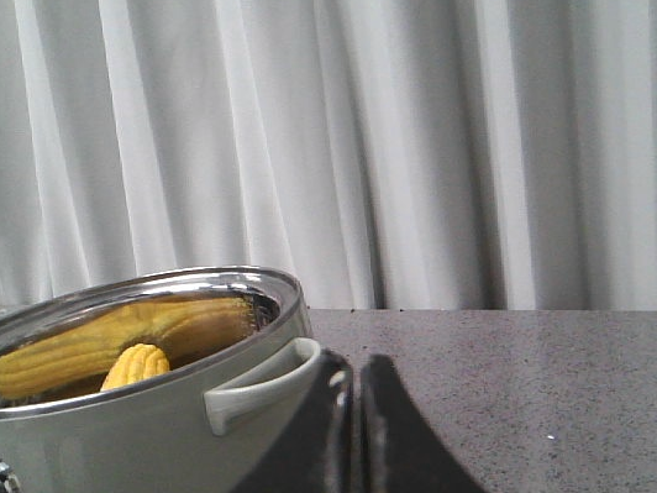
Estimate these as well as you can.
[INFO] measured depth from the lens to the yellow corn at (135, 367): 42.0 centimetres.
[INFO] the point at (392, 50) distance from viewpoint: 65.4 centimetres.
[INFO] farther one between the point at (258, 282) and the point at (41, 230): The point at (41, 230).
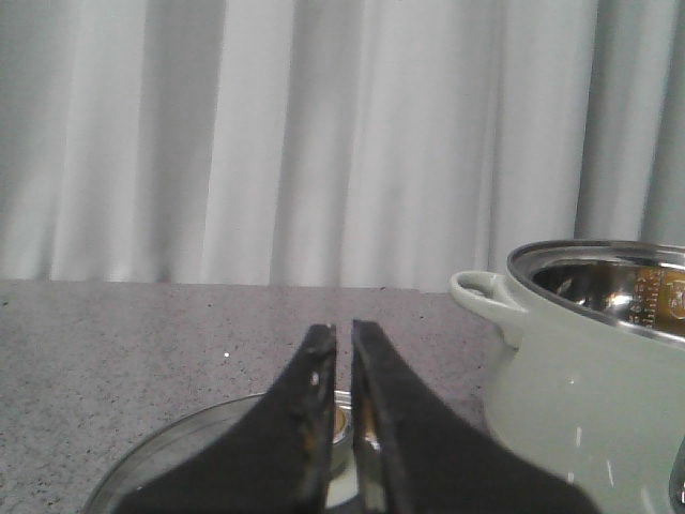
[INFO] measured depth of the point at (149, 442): 36.5 centimetres.
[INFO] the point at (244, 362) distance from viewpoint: 49.0 centimetres.
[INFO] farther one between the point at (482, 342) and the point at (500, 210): The point at (500, 210).
